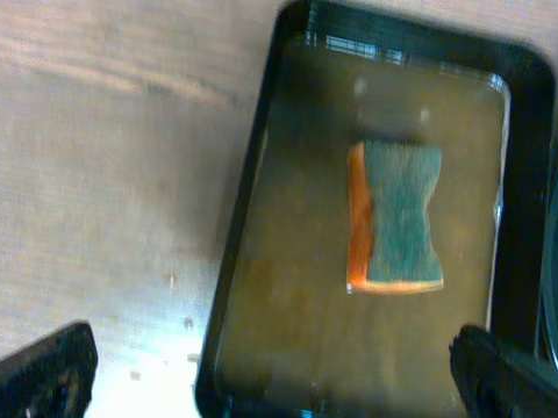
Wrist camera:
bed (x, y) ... not visible
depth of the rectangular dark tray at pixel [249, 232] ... 25.1 cm
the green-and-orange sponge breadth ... 4.9 cm
